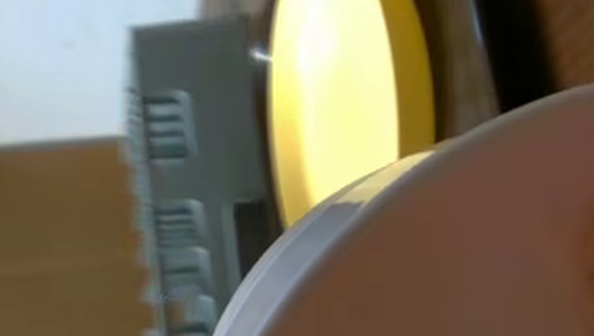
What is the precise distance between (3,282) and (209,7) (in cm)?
58.5

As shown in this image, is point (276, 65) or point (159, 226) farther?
point (159, 226)

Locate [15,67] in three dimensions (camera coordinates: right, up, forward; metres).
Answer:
(-0.378, 0.136, 0.872)

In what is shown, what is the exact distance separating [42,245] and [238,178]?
2.028 ft

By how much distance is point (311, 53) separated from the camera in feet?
1.302

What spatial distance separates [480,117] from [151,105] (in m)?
0.366

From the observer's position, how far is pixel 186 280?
53.4 centimetres

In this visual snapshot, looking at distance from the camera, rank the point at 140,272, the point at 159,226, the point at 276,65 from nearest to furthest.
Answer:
the point at 276,65 < the point at 159,226 < the point at 140,272

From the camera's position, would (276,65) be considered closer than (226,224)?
Yes

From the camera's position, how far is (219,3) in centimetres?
69.0

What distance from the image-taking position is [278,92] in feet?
1.399

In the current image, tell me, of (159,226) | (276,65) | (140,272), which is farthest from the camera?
(140,272)

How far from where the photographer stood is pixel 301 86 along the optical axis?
16.24 inches

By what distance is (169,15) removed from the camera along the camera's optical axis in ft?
2.718

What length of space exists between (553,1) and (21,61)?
0.785 meters

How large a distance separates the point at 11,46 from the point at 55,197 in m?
0.319

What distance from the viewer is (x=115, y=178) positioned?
1.101 metres

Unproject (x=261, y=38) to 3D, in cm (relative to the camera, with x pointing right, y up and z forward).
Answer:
(-2.8, 9.3, 50.4)

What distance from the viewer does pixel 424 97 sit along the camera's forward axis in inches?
10.85

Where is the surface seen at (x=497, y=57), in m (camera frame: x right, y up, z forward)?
(0.062, 0.035, 0.235)

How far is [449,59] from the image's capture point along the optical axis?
0.264m

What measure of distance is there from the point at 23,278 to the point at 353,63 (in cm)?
85.4

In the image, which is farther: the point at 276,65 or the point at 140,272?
the point at 140,272
